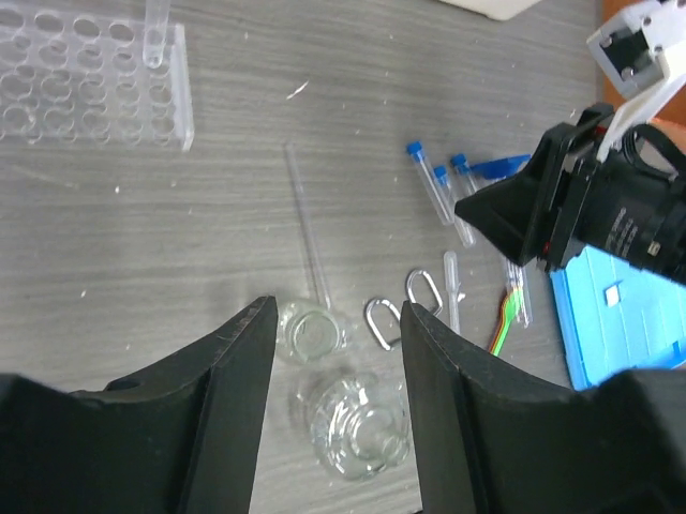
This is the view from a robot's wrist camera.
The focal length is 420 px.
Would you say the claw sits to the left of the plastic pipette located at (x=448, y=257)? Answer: Yes
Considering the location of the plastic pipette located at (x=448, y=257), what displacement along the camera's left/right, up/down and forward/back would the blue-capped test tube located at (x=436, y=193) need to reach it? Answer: 1.1 centimeters right / 6.1 centimeters down / 0.1 centimeters back
